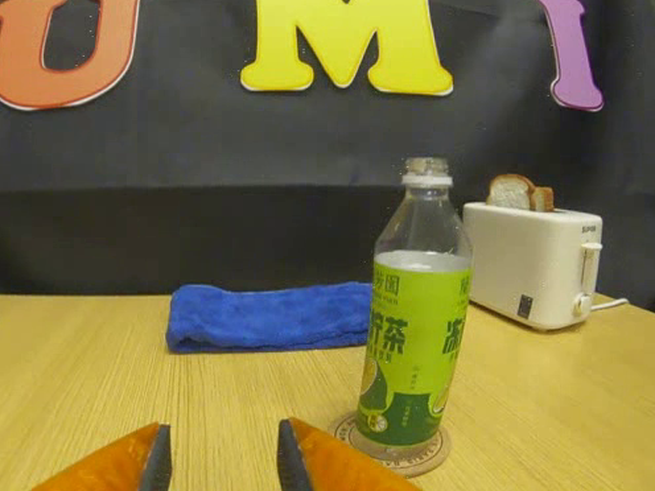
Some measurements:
Compute the depth of the point at (542, 163) in camera coordinates. Use m. Leave out the unit. -> 0.654
Compute the depth of the point at (194, 296) in camera coordinates. Use m. Leave out the unit. -> 0.496
Compute the depth of the point at (546, 102) in camera coordinates. Use m. Leave out the unit. -> 0.632
